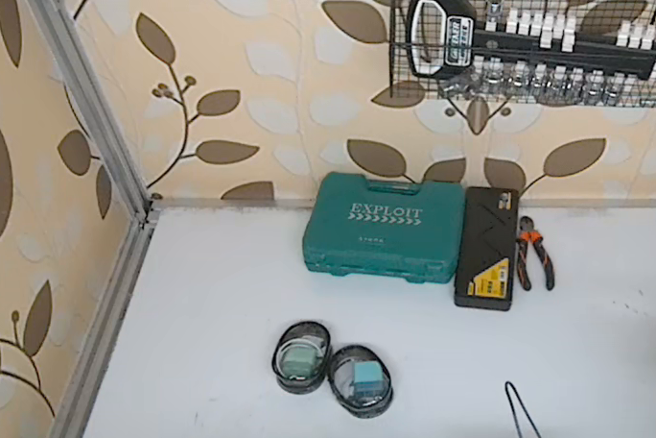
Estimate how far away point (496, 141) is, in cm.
116.8
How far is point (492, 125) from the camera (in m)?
1.141
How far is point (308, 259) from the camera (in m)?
1.108
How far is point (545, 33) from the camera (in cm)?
83.3
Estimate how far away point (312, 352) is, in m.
1.021
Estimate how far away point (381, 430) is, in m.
0.969
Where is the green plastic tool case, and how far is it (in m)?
(356, 226), 1.142 m
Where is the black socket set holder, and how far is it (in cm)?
(446, 33), 85.6 cm
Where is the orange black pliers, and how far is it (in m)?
(529, 240), 1.169 m
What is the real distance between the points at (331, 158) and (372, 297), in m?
0.261
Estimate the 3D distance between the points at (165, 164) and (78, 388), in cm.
39.7
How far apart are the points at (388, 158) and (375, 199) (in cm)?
7.4
